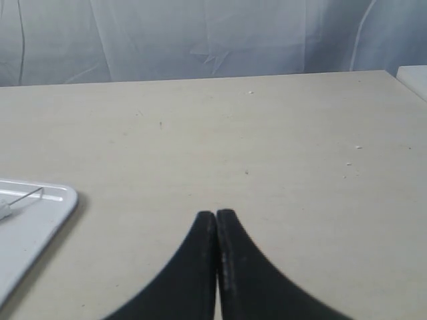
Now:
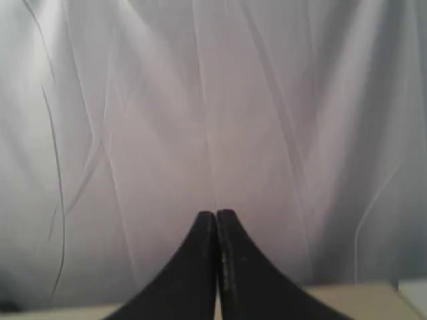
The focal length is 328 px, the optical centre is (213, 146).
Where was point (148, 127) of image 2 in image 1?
out of view
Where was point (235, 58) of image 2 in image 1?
out of view
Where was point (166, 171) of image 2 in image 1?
out of view
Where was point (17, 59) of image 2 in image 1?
out of view
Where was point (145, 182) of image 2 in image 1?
out of view
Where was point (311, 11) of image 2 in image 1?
out of view
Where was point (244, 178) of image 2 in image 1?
out of view
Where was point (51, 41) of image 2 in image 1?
out of view
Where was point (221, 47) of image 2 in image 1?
out of view
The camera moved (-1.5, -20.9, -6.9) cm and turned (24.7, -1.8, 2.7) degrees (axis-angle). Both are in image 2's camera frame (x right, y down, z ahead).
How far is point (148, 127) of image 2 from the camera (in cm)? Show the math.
Same point in image 1: out of view, so can't triangulate
Estimated depth ≈ 78.7 cm
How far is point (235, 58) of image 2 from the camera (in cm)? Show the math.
Same point in image 1: out of view, so can't triangulate
Estimated depth ≈ 74.3 cm
